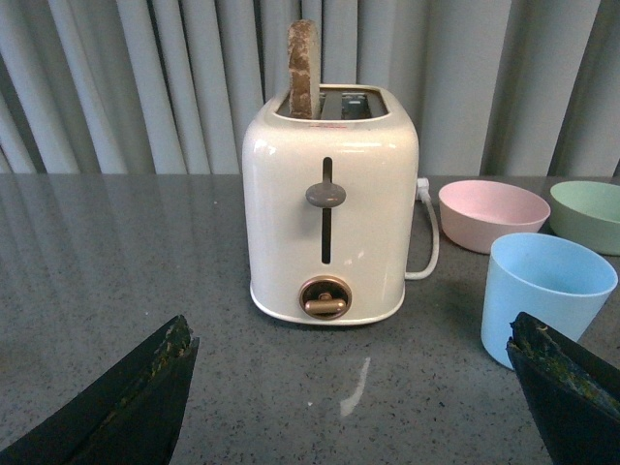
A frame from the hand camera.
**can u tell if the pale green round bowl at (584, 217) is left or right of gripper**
right

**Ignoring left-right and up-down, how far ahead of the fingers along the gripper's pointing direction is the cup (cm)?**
16.7

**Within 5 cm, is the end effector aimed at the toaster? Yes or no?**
yes

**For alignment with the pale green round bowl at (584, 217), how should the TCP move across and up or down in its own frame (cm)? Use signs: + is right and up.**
(28.3, -11.5)

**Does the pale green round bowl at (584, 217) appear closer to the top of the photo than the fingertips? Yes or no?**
yes

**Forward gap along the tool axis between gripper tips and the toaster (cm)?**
15.4

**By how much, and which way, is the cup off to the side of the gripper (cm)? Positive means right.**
17.6

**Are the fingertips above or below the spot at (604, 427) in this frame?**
above

